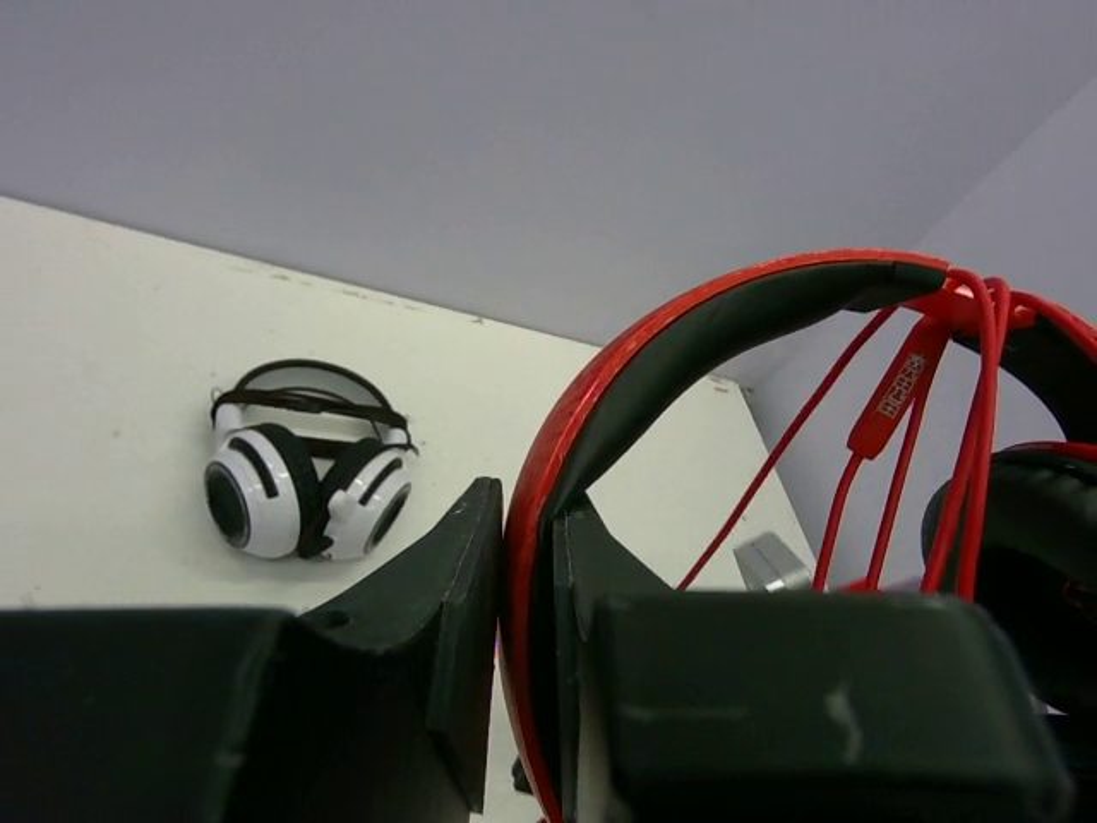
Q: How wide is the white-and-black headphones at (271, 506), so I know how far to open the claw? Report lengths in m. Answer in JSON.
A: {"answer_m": 0.141}
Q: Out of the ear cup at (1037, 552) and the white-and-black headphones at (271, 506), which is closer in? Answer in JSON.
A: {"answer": "ear cup"}
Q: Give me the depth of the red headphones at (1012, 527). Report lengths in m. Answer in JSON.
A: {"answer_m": 0.167}
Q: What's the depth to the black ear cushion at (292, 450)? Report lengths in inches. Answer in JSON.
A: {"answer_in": 18.8}
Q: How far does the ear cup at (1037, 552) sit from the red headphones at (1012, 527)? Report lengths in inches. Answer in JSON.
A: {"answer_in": 0.3}
